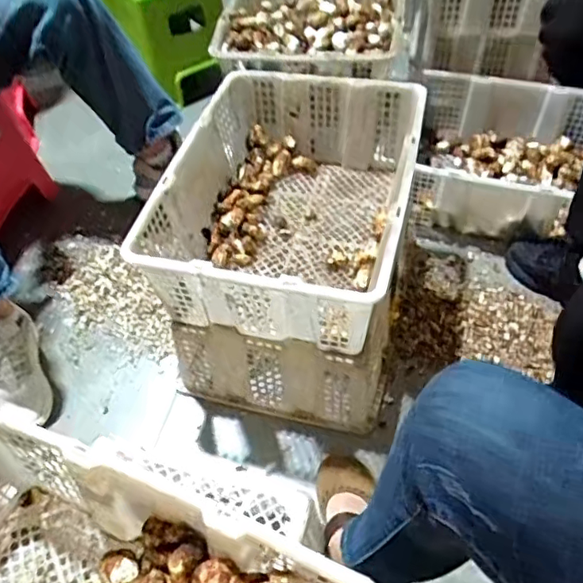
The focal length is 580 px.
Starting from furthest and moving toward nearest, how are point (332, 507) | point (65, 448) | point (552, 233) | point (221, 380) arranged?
point (552, 233) → point (221, 380) → point (332, 507) → point (65, 448)

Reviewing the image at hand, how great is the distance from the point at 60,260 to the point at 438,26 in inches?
52.21

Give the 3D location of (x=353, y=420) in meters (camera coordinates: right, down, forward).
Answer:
(0.101, 0.212, 0.946)

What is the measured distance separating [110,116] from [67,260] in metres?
0.33

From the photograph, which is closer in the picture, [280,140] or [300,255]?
[300,255]

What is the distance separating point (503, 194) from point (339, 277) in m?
0.40

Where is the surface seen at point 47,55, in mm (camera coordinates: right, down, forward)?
(-481, -463, 1131)

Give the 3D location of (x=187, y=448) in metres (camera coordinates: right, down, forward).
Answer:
(-0.172, 0.260, 0.953)

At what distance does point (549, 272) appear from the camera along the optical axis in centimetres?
106.5

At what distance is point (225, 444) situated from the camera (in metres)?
0.95

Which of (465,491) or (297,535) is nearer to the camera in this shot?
(465,491)

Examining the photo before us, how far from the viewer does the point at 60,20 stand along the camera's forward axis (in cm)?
107.2

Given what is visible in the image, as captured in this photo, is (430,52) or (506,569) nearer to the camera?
(506,569)

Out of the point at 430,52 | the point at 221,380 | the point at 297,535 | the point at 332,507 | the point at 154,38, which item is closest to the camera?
the point at 297,535

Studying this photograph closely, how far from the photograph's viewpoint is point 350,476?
84.2cm

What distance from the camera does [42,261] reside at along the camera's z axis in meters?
1.26

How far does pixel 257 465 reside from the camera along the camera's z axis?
3.012 ft

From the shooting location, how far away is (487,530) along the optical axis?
0.39 meters

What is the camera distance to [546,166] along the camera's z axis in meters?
1.20

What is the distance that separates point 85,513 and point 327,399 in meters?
0.40

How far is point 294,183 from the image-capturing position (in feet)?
3.72

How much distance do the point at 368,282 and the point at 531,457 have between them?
0.56 metres

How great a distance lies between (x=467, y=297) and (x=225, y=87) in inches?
24.00
